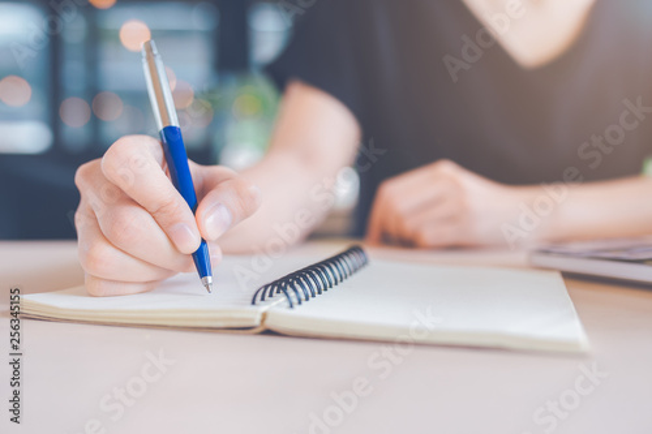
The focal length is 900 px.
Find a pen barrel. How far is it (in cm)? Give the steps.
Position in the image: (184, 185)
Endpoints: (168, 127), (207, 275)
Size in pixels = √((207 − 168)² + (275 − 127)²) = 153 px
Real size ≈ 7.9 cm
Distance = focal length × real size / size in pixels = 900 × 7.9 / 153 = 46.5 cm
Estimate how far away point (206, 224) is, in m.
0.440
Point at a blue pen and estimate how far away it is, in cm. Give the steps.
Position in the image: (174, 142)
Endpoints: (148, 41), (210, 291)
Size in pixels = √((210 − 148)² + (291 − 41)²) = 258 px
Real size ≈ 13.6 cm
Distance = focal length × real size / size in pixels = 900 × 13.6 / 258 = 47.4 cm
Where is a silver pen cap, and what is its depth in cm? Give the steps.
Position in the image: (158, 86)
Endpoints: (148, 41), (168, 125)
Size in pixels = √((168 − 148)² + (125 − 41)²) = 86 px
Real size ≈ 4.6 cm
Distance = focal length × real size / size in pixels = 900 × 4.6 / 86 = 48.1 cm
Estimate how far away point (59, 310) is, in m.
0.408
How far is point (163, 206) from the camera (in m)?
0.433
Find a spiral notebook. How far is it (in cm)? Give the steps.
Position in the image: (347, 301)
Endpoints: (22, 297), (574, 309)
Size in pixels = √((574 − 22)² + (309 − 297)²) = 552 px
Real size ≈ 25.0 cm
Distance = focal length × real size / size in pixels = 900 × 25.0 / 552 = 40.8 cm
